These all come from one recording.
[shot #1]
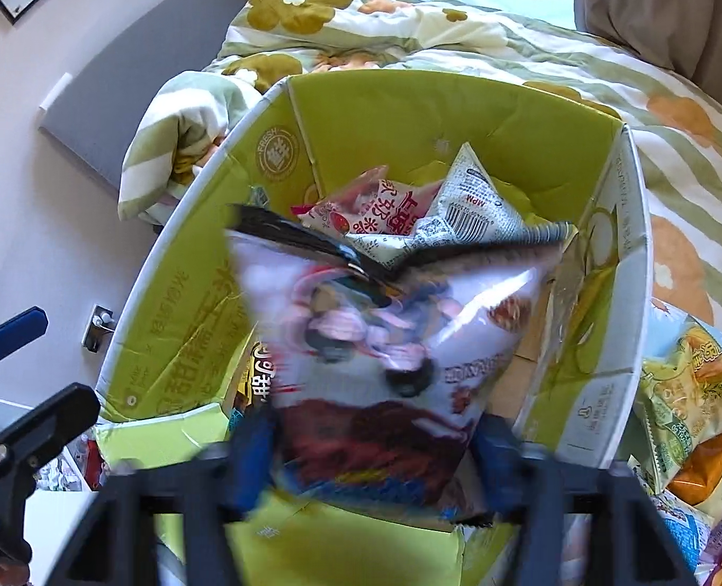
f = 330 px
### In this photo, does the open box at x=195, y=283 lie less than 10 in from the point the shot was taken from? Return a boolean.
True

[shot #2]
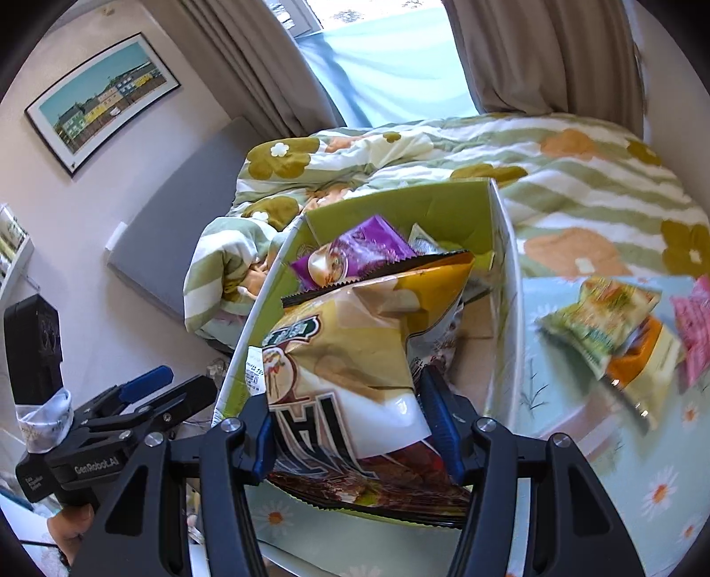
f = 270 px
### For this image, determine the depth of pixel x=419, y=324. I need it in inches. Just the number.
3.9

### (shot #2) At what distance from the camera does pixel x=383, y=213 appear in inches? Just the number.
12.9

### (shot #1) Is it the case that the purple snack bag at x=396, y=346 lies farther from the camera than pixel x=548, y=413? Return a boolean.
False

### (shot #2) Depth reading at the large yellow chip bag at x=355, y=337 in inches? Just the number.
3.5

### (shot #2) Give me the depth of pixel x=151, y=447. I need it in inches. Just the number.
2.4

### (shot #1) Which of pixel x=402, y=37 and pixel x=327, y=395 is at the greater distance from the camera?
pixel x=402, y=37

